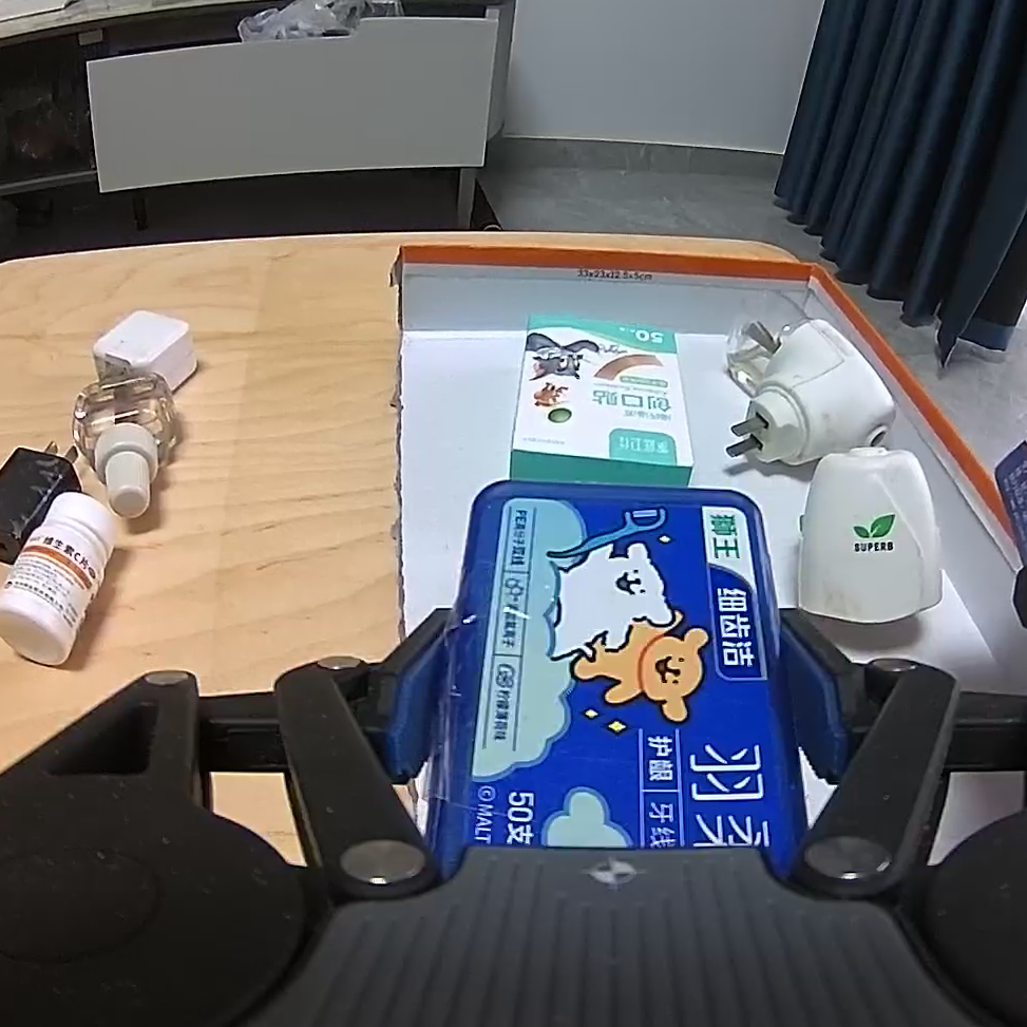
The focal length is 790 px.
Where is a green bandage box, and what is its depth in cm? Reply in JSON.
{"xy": [608, 401], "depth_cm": 31.7}
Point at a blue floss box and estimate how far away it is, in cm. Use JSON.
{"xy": [611, 665], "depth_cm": 12.5}
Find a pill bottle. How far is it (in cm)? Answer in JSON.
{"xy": [55, 577], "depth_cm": 20.9}
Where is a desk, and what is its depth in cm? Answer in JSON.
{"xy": [251, 570], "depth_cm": 26.4}
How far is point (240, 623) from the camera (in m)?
0.245
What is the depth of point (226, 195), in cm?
133.2
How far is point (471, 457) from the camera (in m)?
0.327
